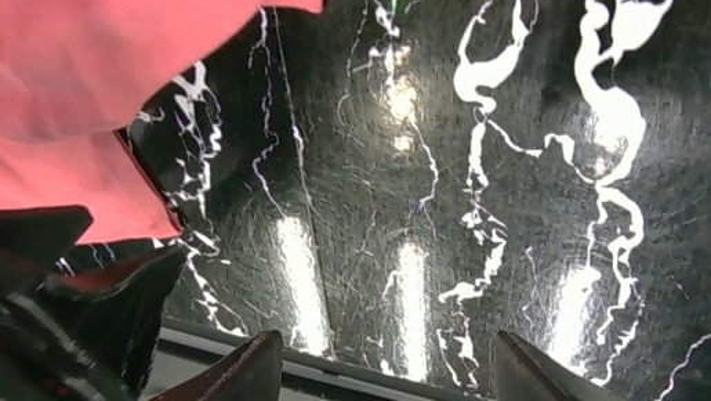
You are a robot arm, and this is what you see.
> In the direction the gripper is pointing, how far off is the pink cloth @ 69,29 in centimeters? Reply in plain English.
Approximately 12.0 cm.
> To grab the pink cloth @ 69,29, do I steer left or right? Reply in plain English.
It's left for the pink cloth @ 69,29.
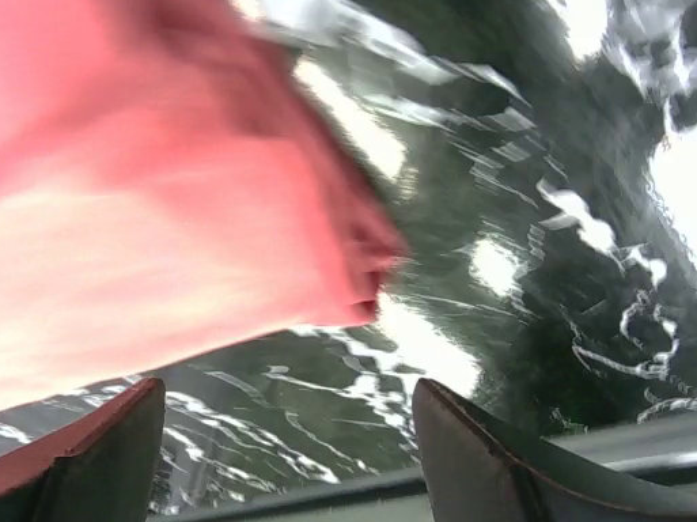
> In the direction the gripper is pointing, how far off is the pink cloth @ 102,186 in centimeters? Reply in plain English.
Approximately 5.9 cm.
> To grab the pink cloth @ 102,186, do I steer left or right? Reply in plain English.
It's left for the pink cloth @ 102,186.
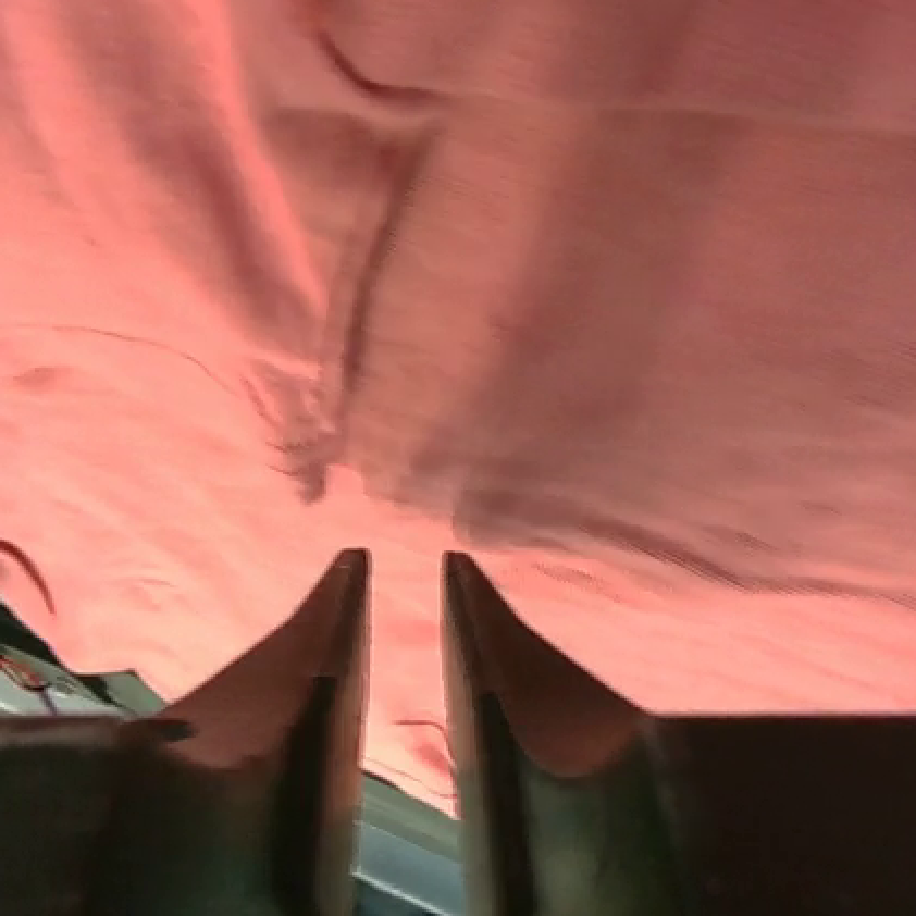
> To grab the pink cloth @ 645,262, do I steer left or right? Reply in plain English.
It's right for the pink cloth @ 645,262.
